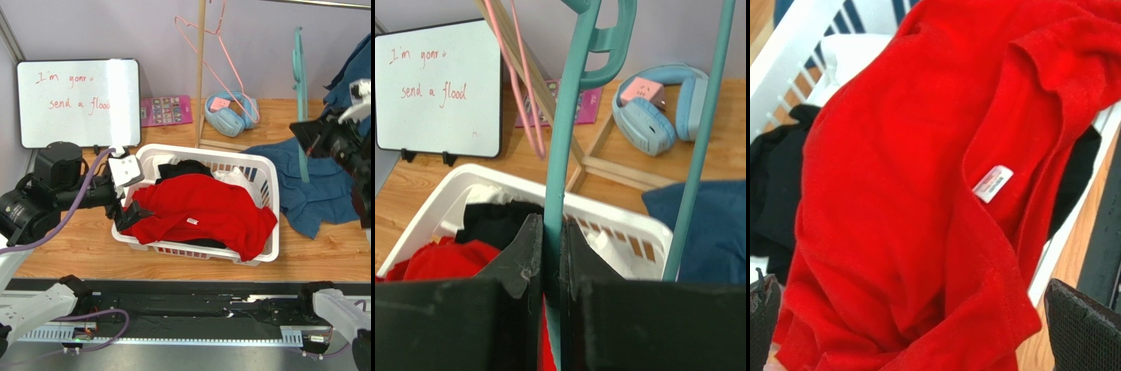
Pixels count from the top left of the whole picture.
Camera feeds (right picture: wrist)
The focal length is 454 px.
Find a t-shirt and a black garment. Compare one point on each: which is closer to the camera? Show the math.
T-shirt: at (912, 199), depth ≈ 30.1 cm
Black garment: at (765, 193), depth ≈ 41.7 cm
Depths: 30.1 < 41.7
Answer: t-shirt
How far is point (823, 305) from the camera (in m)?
0.329
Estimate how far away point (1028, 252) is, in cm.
29.3
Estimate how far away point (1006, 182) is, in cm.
29.5
